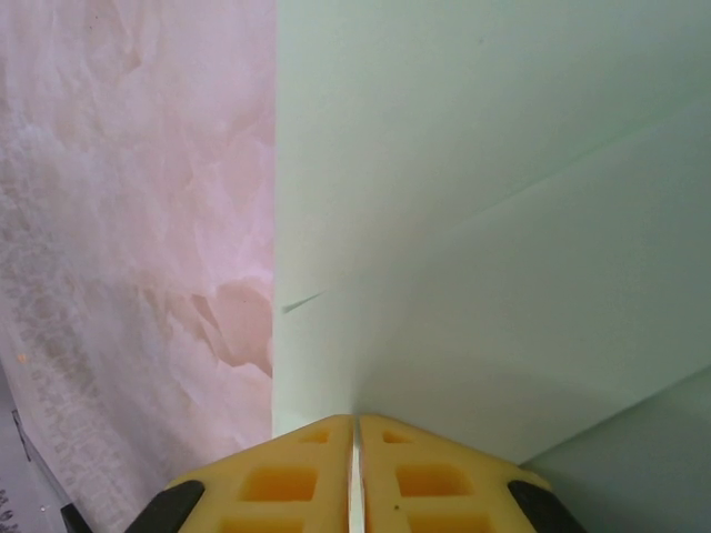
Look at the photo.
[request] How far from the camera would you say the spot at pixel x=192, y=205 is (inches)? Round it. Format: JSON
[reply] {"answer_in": 5}
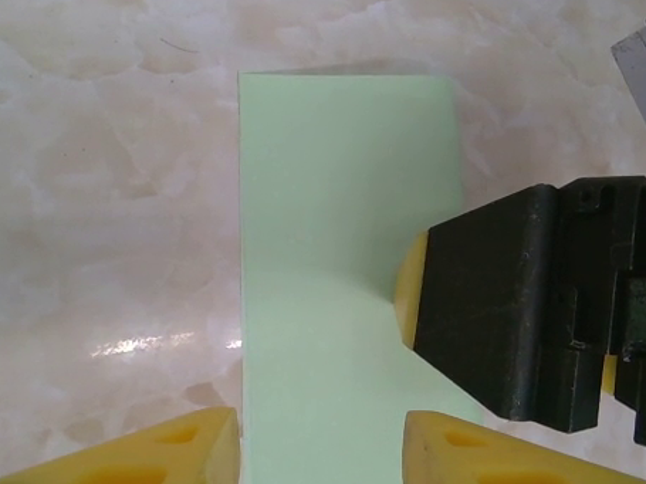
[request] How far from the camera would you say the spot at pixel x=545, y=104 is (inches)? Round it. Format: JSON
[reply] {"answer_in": 11}
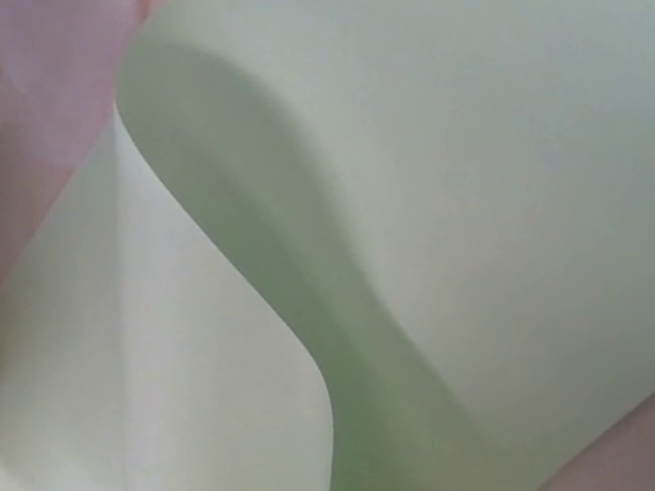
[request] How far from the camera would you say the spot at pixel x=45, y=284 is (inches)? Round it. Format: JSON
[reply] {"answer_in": 5}
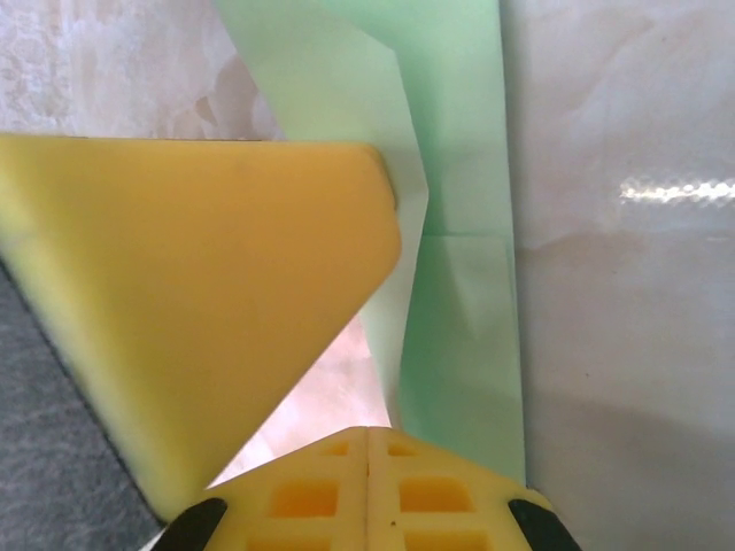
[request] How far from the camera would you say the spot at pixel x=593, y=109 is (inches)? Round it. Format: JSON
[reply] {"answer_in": 3}
